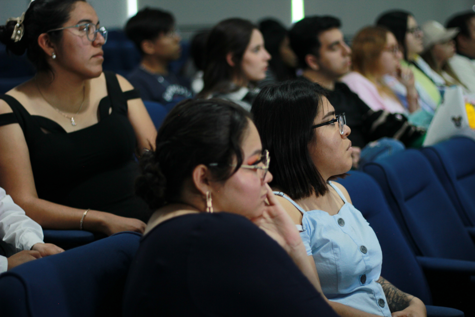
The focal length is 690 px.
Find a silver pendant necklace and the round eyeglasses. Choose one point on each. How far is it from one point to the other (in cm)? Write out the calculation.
Silver pendant necklace: pixel (59, 111), depth ≈ 159.1 cm
Round eyeglasses: pixel (87, 31), depth ≈ 159.0 cm
Difference in the image plane ≈ 19.5 cm
Depth difference = 159.1 - 159.0 = 0.1 cm
Total distance = √(difference in the image plane² + depth difference²) = √(19.5² + 0.1²) = 19.5 cm
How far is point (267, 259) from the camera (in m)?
1.04
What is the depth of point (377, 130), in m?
2.17
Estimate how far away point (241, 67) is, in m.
2.23
